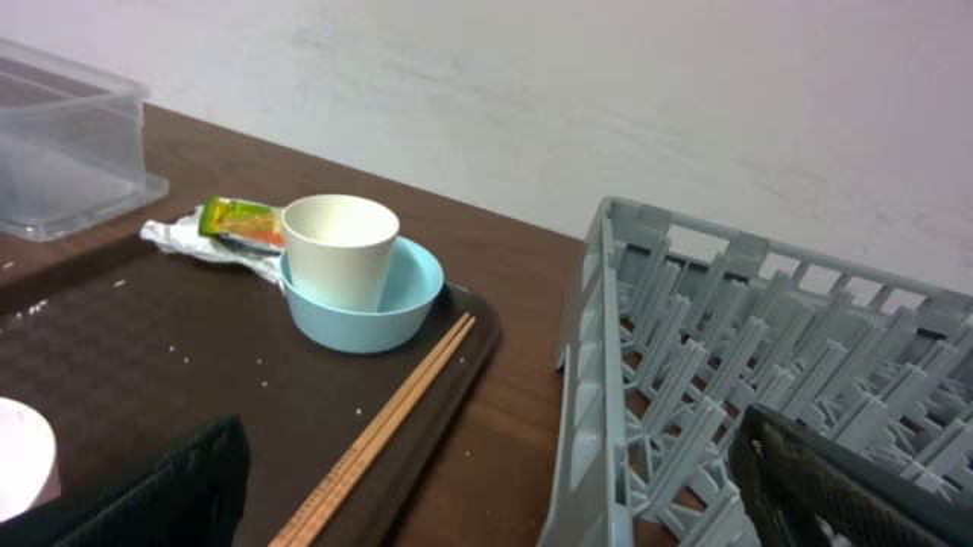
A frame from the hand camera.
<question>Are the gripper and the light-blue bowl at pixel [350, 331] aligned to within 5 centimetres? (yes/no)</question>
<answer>no</answer>
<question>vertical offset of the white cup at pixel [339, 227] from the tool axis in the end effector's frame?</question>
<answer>down 4.5 centimetres</answer>
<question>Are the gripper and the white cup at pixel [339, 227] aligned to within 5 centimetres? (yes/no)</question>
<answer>no</answer>
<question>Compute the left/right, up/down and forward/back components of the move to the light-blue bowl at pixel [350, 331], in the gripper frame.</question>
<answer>left 8.9 centimetres, then down 10.2 centimetres, then forward 21.0 centimetres</answer>
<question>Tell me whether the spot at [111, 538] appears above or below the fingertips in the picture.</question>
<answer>below</answer>
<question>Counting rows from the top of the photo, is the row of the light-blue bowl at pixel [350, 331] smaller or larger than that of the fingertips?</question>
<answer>smaller</answer>
